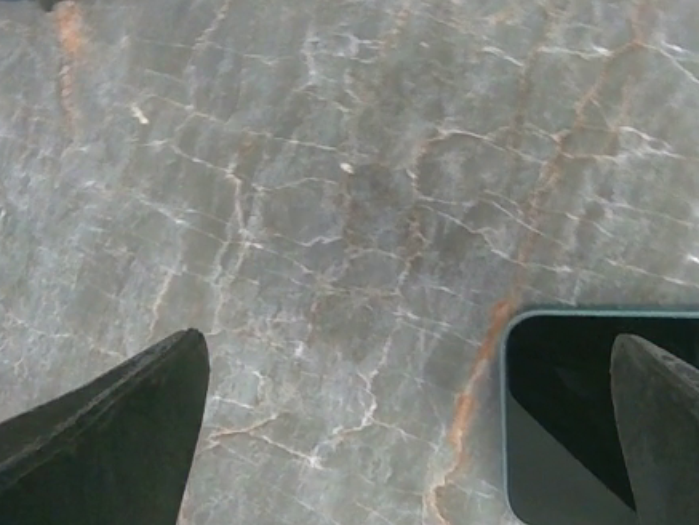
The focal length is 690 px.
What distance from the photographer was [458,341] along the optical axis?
0.214 metres

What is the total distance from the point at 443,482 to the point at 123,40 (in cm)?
17.6

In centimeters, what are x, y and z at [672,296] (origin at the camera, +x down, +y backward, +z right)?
(1.0, -19.1, 9.3)

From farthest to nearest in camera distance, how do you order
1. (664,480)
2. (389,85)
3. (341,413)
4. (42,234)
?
(42,234) > (341,413) > (389,85) > (664,480)

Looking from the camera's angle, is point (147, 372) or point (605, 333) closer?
point (147, 372)

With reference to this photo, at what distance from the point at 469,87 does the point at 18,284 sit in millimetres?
176

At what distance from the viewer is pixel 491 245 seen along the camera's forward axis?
0.205 meters

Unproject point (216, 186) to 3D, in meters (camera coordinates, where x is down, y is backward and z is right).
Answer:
(-0.025, -0.229, -0.042)

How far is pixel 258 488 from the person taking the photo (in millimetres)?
247

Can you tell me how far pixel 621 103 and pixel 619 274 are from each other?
0.160ft

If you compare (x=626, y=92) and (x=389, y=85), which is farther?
(x=389, y=85)

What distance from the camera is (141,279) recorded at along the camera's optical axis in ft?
0.804

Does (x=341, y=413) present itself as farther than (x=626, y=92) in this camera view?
Yes

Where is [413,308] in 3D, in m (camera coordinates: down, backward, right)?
(0.014, -0.216, 0.020)

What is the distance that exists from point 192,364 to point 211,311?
9.6 centimetres

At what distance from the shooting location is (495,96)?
19.6 centimetres

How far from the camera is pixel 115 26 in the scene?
0.753 feet

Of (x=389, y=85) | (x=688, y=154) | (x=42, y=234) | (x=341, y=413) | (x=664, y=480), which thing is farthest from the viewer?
(x=42, y=234)

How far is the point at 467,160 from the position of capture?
0.202 m

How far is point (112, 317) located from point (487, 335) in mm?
132

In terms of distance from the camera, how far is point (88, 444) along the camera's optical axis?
0.325 feet

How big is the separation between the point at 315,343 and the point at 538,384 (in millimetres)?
73

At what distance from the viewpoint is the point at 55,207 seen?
0.821 ft
